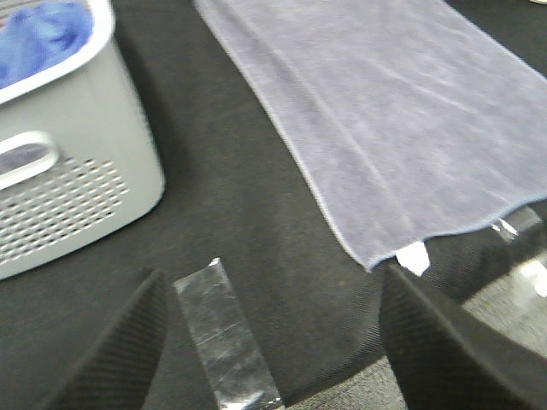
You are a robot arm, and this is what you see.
Question: Find the distance between the surface at (426, 224) and the camera. (Unit: centimeters) Number only.
Answer: 38.6

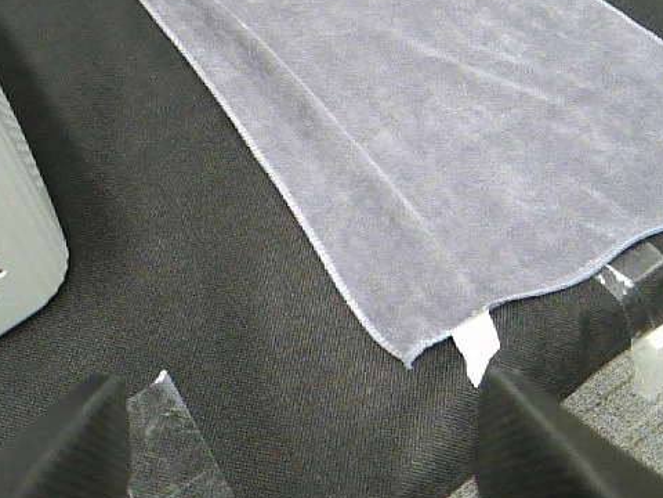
Question: Find the distance between the surface at (562, 201) and the camera. (Unit: centimeters) Number only.
Answer: 43.3

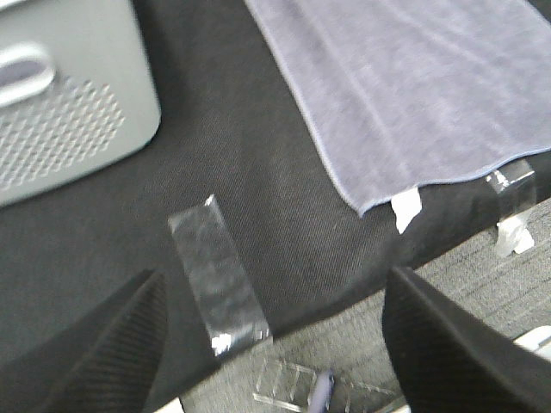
Question: Find the distance between the surface at (421, 132) and the camera. (Unit: centimeters) Number only.
Answer: 41.2

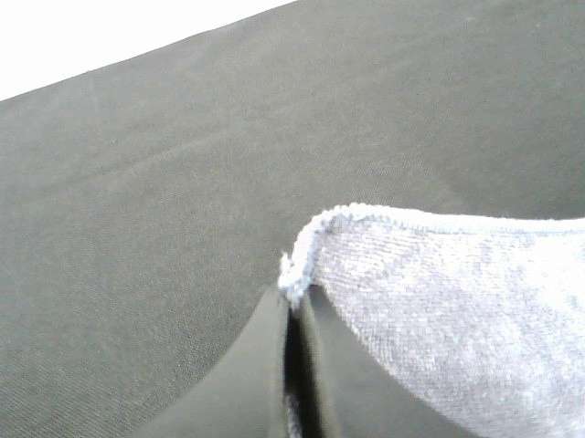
Question: Find the distance between the surface at (356, 280) and the camera. (Unit: centimeters) Number only.
Answer: 15.2

